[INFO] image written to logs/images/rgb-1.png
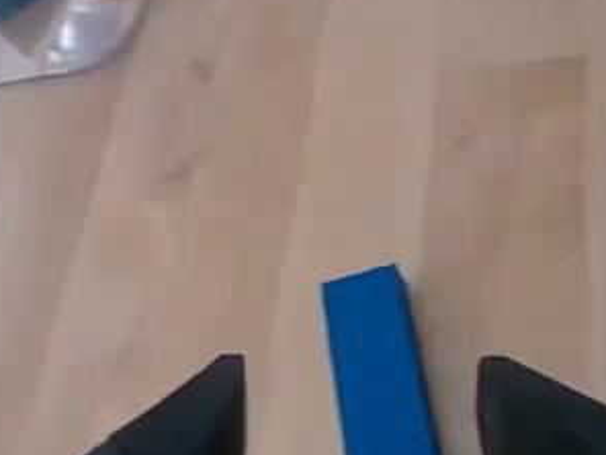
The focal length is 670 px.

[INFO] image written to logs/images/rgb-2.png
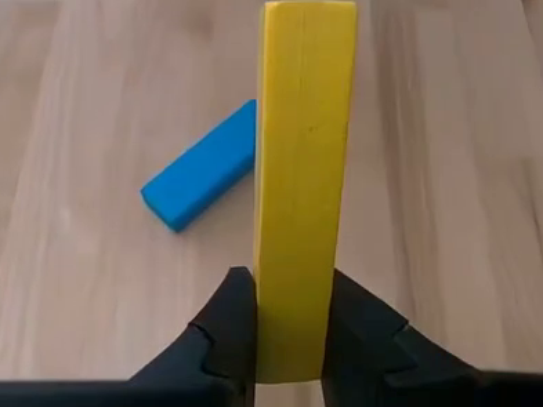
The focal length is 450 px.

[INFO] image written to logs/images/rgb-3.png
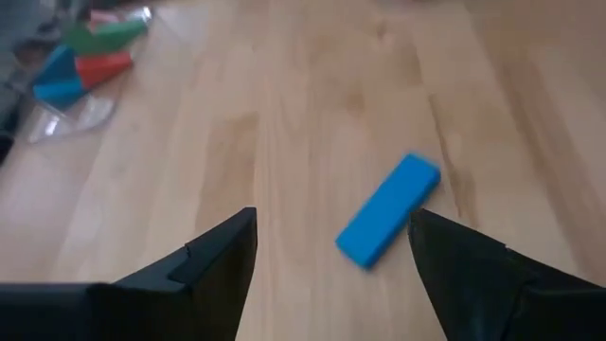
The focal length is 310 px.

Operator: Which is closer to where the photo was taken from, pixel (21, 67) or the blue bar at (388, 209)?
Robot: The blue bar at (388, 209)
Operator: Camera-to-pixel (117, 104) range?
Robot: 36.2 cm
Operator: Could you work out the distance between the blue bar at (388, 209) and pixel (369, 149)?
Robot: 5.7 cm
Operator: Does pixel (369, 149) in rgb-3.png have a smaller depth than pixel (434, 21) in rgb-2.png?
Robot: Yep
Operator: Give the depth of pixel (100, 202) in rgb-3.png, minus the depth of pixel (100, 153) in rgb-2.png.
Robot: 6.1 cm
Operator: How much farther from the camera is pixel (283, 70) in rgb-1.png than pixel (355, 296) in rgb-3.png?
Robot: 8.9 cm
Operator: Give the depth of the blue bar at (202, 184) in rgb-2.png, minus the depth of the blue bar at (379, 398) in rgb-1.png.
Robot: 3.2 cm
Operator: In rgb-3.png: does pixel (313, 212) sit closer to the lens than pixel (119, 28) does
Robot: Yep
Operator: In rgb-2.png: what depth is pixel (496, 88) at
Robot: 26.8 cm
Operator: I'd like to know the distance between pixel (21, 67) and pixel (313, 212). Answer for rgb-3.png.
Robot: 44.8 cm
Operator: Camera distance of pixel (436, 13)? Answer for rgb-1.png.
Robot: 25.4 cm
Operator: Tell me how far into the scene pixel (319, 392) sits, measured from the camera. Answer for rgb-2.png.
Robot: 19.2 cm
